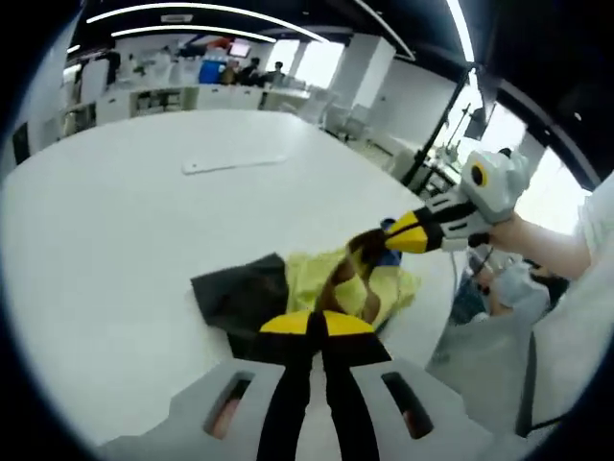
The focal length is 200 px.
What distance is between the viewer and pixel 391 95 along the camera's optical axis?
4.063 m

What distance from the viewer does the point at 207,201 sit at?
34.1cm

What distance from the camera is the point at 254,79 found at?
6.568 ft

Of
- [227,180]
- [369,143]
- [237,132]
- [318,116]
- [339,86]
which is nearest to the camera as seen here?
[227,180]

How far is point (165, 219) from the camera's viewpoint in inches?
10.76

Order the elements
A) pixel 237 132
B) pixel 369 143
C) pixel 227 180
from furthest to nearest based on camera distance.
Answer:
pixel 369 143
pixel 237 132
pixel 227 180

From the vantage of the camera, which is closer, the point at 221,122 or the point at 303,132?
the point at 221,122

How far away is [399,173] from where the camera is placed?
228.7 cm

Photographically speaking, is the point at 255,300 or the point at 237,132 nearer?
the point at 255,300

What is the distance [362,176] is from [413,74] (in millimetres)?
4983

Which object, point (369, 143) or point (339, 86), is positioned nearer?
point (339, 86)

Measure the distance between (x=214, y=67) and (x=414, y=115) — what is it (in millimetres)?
4283

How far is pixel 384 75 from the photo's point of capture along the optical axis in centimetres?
347.5

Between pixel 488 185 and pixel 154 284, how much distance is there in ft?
1.333

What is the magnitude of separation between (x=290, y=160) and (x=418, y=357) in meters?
0.578

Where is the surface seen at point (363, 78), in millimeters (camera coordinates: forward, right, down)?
(3251, 961, -2963)

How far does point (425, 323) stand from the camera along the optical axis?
11.51 inches

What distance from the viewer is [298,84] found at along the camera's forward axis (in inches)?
153.92

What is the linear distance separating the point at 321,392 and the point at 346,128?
369.6cm

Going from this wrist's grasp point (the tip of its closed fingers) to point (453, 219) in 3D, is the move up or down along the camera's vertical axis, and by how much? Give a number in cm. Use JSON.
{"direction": "up", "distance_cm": 5.8}

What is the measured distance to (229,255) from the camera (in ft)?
0.907

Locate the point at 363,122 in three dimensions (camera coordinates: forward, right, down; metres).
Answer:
(3.204, 0.840, -1.811)

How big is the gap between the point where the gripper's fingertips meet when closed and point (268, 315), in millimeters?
114

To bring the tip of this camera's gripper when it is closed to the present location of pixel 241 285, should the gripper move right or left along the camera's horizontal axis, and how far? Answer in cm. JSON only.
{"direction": "left", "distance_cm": 8.4}

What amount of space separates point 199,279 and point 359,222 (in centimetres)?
35.1

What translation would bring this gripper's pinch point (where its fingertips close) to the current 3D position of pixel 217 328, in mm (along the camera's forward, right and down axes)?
(67, -109, 67)

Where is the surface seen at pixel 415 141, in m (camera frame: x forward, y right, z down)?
(4.114, 2.375, -1.976)
